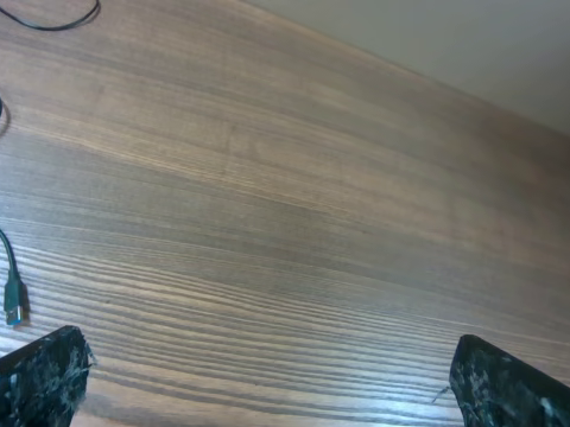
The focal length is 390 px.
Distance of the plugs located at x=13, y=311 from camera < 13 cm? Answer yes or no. No.
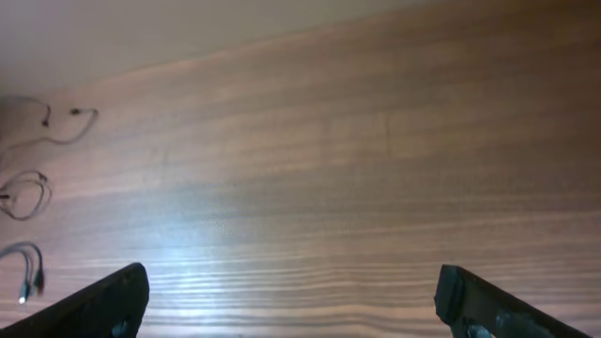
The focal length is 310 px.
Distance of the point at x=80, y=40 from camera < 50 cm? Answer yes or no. No.
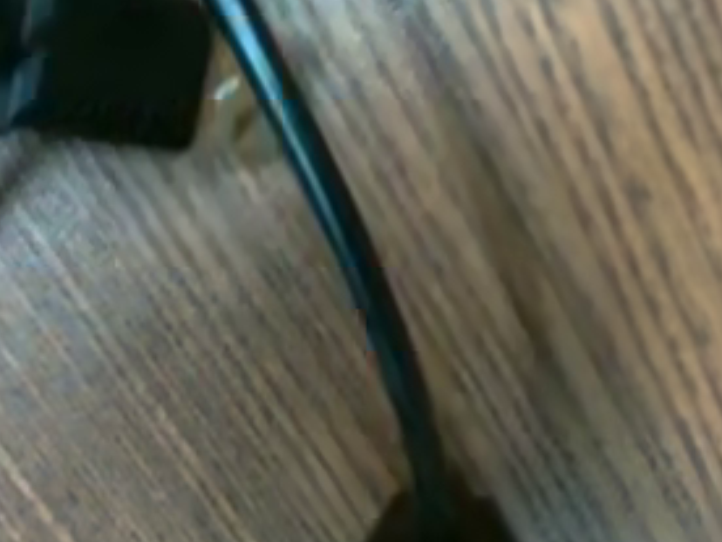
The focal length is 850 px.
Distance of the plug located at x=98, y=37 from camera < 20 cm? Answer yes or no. Yes.
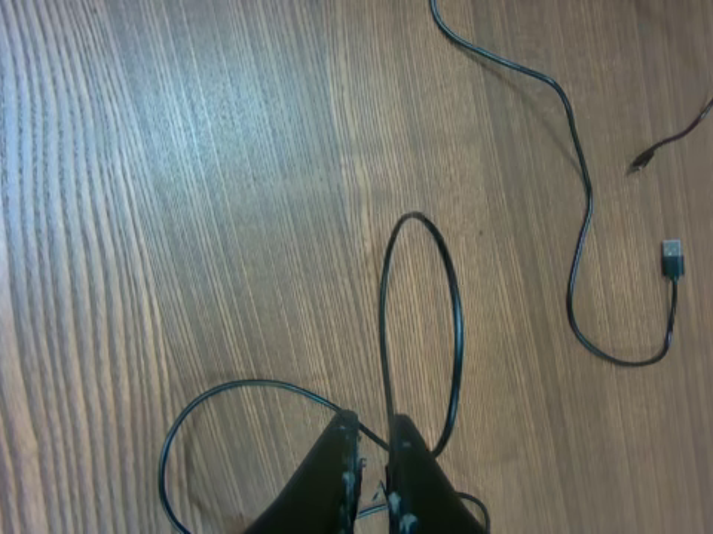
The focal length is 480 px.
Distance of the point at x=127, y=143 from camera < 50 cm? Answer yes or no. Yes.
